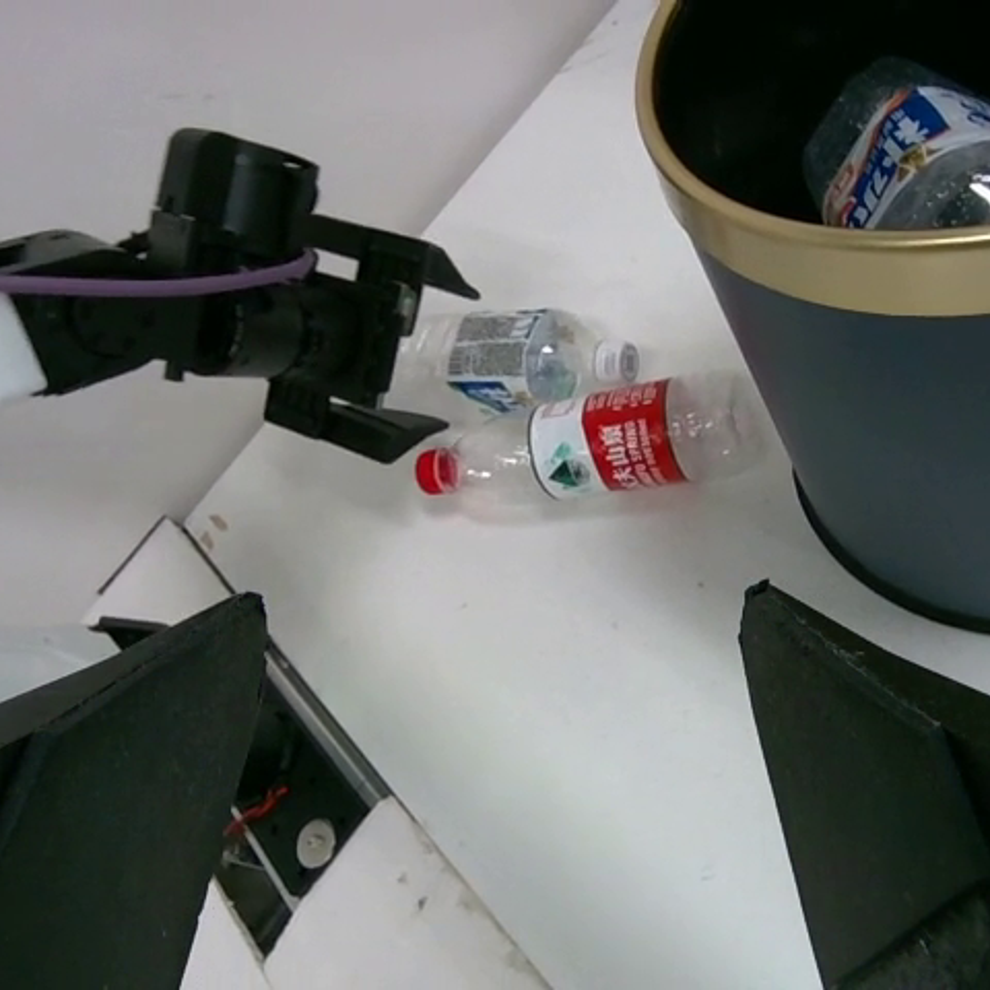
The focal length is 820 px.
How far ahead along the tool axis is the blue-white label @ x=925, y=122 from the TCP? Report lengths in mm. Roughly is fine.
182
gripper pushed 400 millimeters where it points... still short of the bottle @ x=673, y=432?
No
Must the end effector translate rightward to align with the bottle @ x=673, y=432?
Yes
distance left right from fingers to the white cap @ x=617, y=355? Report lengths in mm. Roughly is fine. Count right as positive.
65
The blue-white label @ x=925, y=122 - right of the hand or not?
Yes
